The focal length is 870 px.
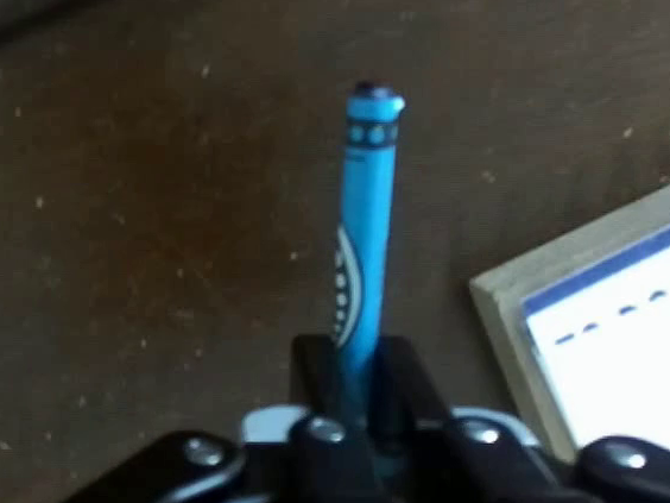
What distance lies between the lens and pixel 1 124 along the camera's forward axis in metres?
0.200

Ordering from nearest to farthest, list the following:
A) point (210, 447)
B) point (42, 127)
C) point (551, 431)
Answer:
point (210, 447)
point (42, 127)
point (551, 431)

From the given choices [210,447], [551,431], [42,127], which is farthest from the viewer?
[551,431]

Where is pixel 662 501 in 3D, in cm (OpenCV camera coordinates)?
(4.1, 3.2, 11.9)

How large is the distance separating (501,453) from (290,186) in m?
0.109

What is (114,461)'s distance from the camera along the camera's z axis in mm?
221

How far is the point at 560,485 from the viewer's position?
12.3 cm

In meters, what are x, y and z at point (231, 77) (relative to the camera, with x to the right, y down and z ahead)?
(-0.025, -0.042, 0.212)

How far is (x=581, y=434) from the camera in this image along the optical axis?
0.224 meters

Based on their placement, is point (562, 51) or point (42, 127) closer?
point (42, 127)

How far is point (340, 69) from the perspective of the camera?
217mm

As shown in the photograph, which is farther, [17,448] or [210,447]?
[17,448]

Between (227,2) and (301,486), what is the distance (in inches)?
5.29

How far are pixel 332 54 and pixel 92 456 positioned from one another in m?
0.118

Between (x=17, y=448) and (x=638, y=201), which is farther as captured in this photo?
(x=638, y=201)

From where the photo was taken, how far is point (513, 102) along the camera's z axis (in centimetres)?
22.9

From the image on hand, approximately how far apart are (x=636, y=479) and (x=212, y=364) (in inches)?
4.84

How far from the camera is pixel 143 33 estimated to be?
20.5 centimetres

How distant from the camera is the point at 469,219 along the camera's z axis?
0.232 m

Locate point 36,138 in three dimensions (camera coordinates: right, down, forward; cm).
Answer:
(-7.2, -2.7, 20.3)

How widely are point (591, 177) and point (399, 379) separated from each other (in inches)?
4.29

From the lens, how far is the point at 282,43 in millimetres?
213

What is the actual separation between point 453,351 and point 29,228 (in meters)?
0.114
